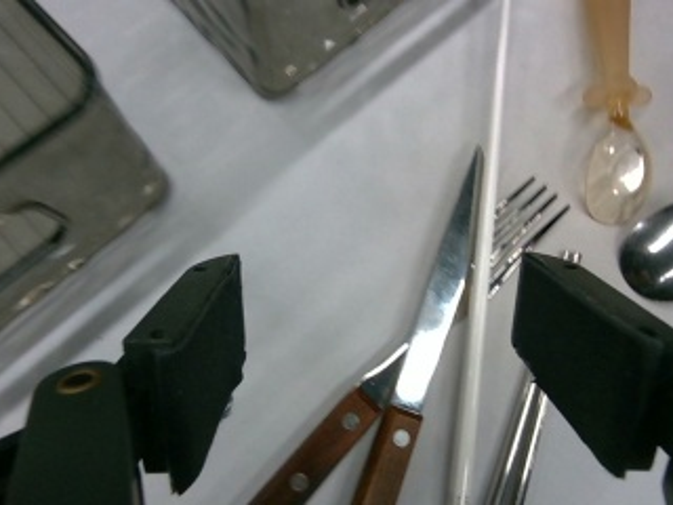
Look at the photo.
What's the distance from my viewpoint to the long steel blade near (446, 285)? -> 17.6 cm
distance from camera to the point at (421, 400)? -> 16.8 cm
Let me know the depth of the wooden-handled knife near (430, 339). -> 17.2 cm
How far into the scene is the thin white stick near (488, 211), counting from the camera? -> 18.9 cm
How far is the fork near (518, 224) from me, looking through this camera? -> 19.0 cm
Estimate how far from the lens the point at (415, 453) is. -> 17.1 cm
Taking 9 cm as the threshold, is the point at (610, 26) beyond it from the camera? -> yes
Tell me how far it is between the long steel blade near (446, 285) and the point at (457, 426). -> 5.4 cm
